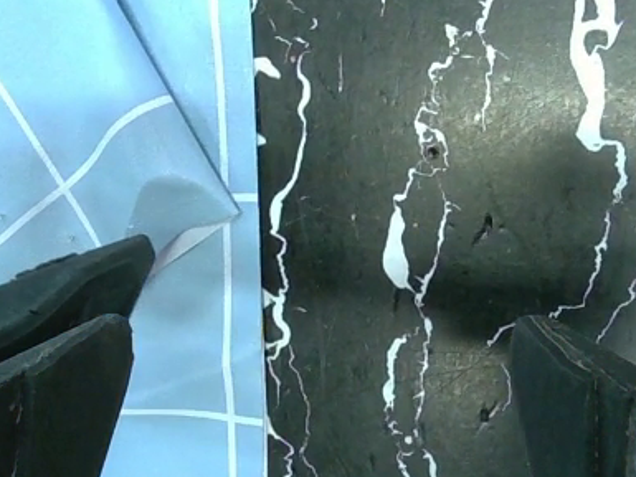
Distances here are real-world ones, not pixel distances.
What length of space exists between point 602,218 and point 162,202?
14.9 cm

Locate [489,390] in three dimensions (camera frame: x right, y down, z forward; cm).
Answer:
(5.6, 4.9, 20.7)

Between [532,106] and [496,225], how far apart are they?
37mm

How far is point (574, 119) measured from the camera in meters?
0.189

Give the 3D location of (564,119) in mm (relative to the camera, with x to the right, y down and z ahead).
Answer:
(73, -35, 190)

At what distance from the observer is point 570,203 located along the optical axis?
7.54 inches

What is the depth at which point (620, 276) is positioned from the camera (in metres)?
0.189

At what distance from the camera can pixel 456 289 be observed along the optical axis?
0.207 meters

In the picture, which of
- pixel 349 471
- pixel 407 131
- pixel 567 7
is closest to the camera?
pixel 567 7

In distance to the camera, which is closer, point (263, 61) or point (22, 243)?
point (263, 61)

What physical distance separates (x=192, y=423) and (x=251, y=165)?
0.100 metres

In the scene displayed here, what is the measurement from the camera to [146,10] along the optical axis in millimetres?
233

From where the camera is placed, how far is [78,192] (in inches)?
9.79

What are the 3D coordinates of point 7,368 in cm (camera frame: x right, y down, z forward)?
(-5.1, 2.1, 10.8)

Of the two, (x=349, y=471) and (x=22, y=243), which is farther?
(x=22, y=243)

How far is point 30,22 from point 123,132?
5.4 cm

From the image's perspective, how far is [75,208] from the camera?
0.250m

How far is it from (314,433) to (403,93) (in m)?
0.122

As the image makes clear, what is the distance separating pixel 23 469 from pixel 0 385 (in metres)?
0.013

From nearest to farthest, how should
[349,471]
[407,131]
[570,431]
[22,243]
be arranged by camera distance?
[570,431]
[407,131]
[349,471]
[22,243]

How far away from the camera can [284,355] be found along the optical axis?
0.760 feet

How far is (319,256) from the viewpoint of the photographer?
223mm
